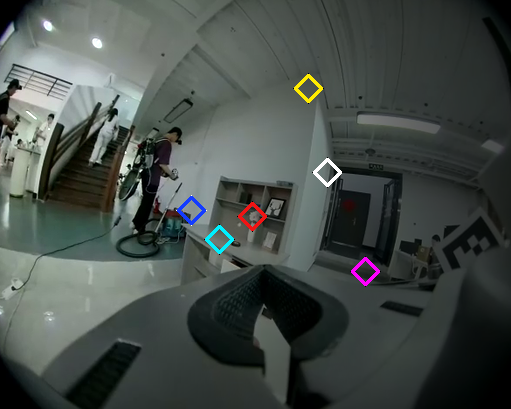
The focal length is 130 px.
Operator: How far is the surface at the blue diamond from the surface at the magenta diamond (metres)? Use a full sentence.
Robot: The distance of the surface at the blue diamond from the surface at the magenta diamond is about 3.91 m.
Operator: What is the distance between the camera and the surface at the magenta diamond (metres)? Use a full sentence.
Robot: Seen from the camera, the surface at the magenta diamond lies at a depth of 2.36 m.
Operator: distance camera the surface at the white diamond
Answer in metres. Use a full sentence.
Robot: The camera sees the surface at the white diamond at a depth of 2.05 m.
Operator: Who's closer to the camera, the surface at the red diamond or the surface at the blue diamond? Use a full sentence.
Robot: In the depth comparison of the surface at the red diamond and the surface at the blue diamond, the closer one is the surface at the red diamond.
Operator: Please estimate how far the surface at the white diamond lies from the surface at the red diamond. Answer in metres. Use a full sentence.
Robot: Measured in 3D, the distance from the surface at the white diamond to the surface at the red diamond is 1.65 m.
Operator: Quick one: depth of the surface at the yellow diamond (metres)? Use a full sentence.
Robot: The depth of the surface at the yellow diamond is 1.20 m.
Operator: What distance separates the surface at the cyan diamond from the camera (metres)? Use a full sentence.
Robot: Looking through the camera, the surface at the cyan diamond is about 1.07 m away.
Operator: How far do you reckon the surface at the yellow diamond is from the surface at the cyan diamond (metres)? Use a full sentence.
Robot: From the surface at the yellow diamond to the surface at the cyan diamond it is 1.96 m.
